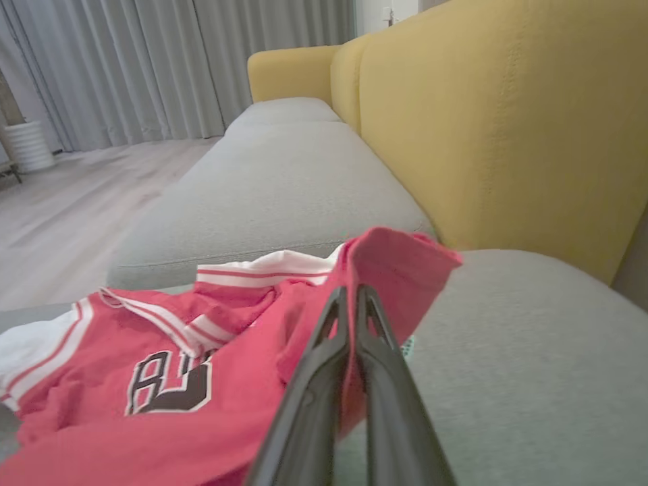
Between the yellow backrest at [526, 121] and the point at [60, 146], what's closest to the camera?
The yellow backrest at [526, 121].

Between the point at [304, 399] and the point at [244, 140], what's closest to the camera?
The point at [304, 399].

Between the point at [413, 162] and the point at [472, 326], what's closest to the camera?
The point at [472, 326].

